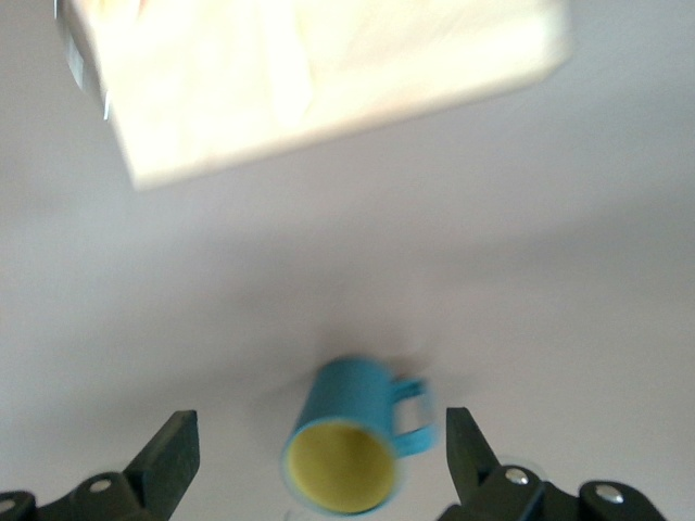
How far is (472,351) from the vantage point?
356 millimetres

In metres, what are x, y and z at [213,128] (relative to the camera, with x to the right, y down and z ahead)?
(-0.104, -0.101, 0.317)

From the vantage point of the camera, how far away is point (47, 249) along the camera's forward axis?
36.7cm

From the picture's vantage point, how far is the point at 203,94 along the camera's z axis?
0.31 m

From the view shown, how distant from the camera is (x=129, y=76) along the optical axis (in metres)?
0.31

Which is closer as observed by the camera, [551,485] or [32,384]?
[551,485]

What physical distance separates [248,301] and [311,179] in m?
0.12

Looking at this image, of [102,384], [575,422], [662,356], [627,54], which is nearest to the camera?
[627,54]

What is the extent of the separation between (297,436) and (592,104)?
1.041 feet

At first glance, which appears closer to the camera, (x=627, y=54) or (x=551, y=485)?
(x=551, y=485)

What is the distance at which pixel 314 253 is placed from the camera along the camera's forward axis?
34.5cm

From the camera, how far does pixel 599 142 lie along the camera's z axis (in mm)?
307

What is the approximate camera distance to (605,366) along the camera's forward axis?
348 millimetres

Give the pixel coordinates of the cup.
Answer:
(352, 434)

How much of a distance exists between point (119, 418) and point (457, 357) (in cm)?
32.8

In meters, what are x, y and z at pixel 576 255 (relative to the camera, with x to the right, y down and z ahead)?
(0.178, -0.005, 0.329)

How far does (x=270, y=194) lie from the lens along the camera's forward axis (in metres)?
0.34

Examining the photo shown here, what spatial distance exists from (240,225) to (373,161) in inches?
4.70
